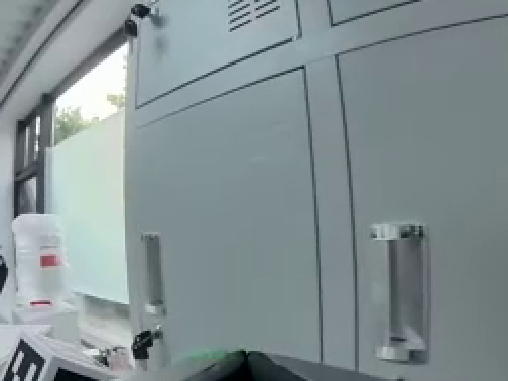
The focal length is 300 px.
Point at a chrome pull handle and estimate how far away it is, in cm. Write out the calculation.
Position in the image: (398, 291)
Edges: (375, 293), (426, 291)
Size in the image = √((426 - 375)² + (293 - 291)²) = 51 px
Actual size ≈ 3.9 cm
Depth = focal length · actual size / size in the image = 300 · 3.9 / 51 = 22.9 cm
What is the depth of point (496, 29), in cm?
17.4
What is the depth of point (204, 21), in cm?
34.5
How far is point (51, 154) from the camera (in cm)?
240.2
